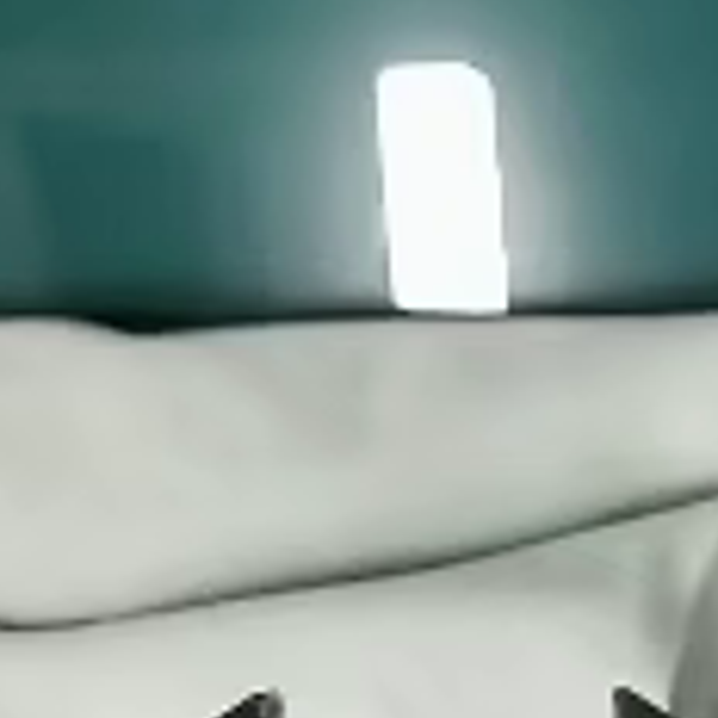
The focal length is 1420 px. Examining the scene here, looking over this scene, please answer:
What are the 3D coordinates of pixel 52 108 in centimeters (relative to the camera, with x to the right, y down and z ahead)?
(-6.0, -4.9, 28.6)

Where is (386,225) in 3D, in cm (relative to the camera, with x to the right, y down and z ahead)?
(0.5, -2.4, 26.3)

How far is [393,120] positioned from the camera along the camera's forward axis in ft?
0.852

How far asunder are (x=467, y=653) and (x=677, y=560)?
0.151 ft

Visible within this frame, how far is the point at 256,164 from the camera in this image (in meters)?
0.271

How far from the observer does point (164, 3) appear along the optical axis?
273mm

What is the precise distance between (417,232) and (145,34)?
0.065 meters

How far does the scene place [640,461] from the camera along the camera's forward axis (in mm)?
251

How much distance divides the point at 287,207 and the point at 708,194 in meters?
0.077

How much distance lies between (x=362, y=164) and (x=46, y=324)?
7.7 centimetres

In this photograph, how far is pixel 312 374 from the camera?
0.271m

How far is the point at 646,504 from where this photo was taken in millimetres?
254

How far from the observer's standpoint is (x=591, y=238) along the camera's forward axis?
9.68 inches

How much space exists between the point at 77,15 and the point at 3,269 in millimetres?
54

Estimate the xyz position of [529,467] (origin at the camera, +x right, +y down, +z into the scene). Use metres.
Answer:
(0.031, 0.020, 0.260)

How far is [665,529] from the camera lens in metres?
0.250

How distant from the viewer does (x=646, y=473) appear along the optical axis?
252 millimetres

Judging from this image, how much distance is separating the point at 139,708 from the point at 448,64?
0.151m
